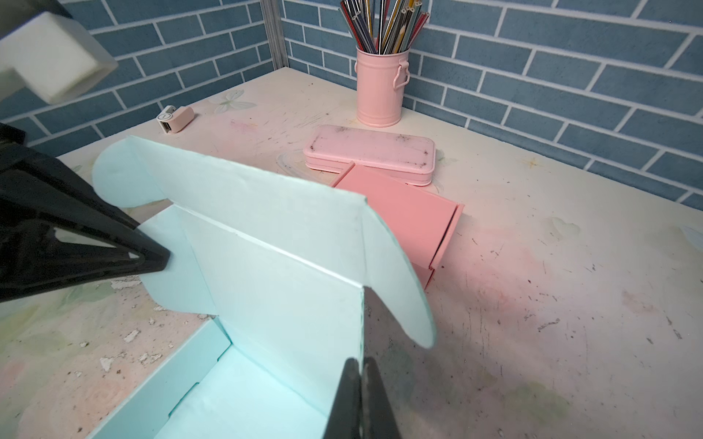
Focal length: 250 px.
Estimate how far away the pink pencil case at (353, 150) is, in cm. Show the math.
Physical size ≈ 19.9 cm
Edge pixels: (307, 143), (434, 163)
Apparent size = √((434 − 307)² + (163 − 143)²) = 129 px
Depth = focal length × physical size ÷ apparent size = 250 × 19.9 ÷ 129 = 38.6 cm
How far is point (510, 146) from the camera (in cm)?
45.0
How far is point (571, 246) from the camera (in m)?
0.312
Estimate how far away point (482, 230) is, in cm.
32.7
